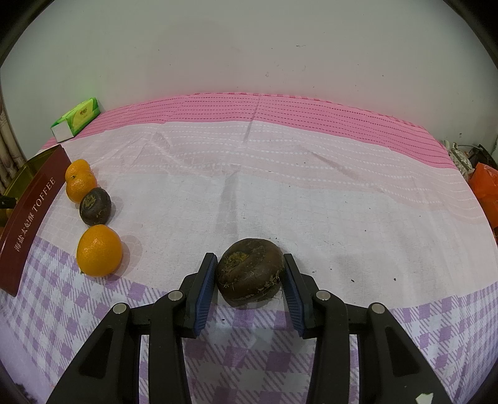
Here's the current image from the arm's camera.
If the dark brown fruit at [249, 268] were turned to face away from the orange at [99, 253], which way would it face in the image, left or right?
right
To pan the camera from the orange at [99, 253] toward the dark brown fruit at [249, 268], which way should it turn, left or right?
right
